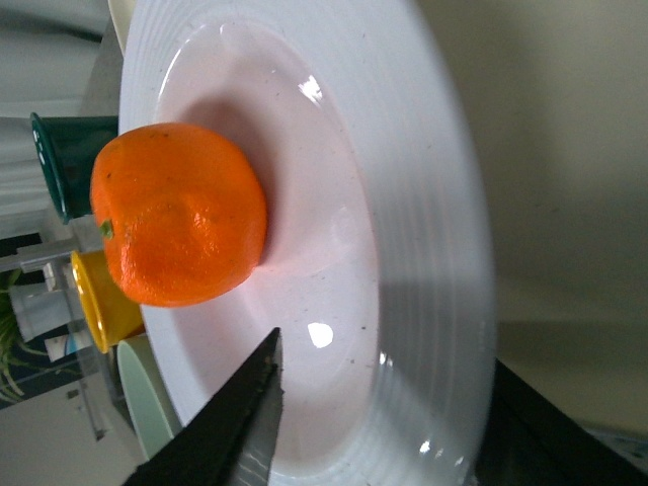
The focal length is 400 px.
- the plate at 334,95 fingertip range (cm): 5.7
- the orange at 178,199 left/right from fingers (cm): 5.5 left
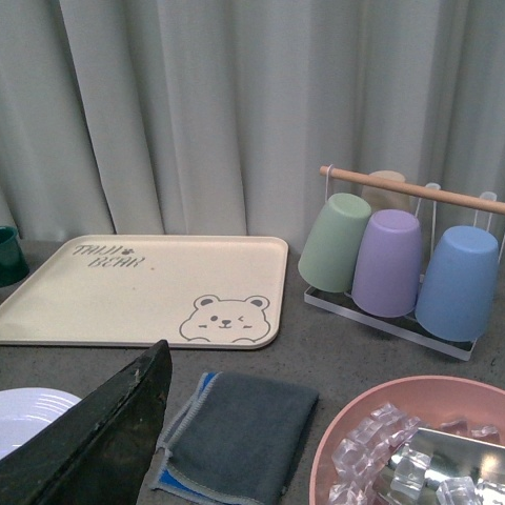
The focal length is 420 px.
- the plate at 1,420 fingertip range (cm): 43.6
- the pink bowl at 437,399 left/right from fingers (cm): 10.2 right
